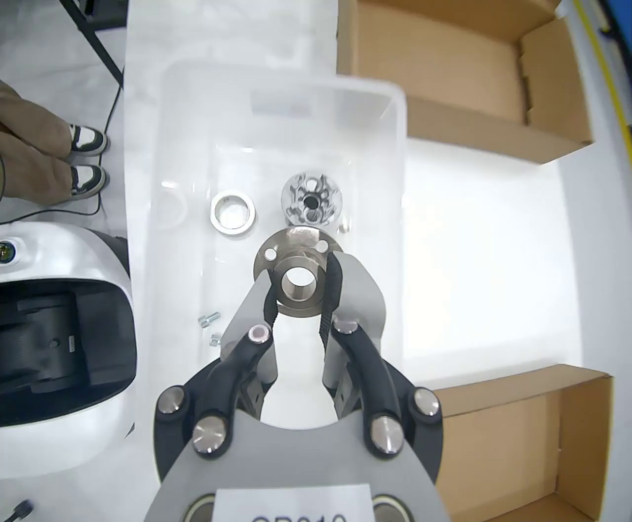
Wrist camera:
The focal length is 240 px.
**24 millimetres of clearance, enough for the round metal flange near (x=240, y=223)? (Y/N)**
N.

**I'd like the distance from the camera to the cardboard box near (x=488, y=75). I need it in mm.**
Approximately 328 millimetres.

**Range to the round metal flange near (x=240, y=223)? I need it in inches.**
I'd estimate 10.5 inches.

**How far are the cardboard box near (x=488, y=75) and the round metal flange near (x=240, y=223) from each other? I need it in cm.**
Close to 41.7 centimetres.

